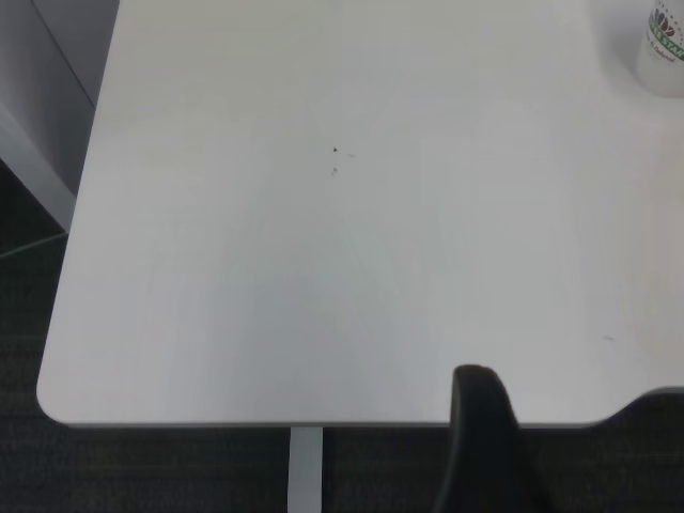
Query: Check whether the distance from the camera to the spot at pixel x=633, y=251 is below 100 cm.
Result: yes
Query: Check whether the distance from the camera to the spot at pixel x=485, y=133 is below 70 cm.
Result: yes
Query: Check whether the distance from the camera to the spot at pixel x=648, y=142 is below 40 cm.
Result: no
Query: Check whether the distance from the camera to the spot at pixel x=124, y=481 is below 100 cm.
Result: no
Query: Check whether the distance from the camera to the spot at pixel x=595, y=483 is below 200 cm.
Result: yes
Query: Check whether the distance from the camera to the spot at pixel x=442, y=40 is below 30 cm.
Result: no
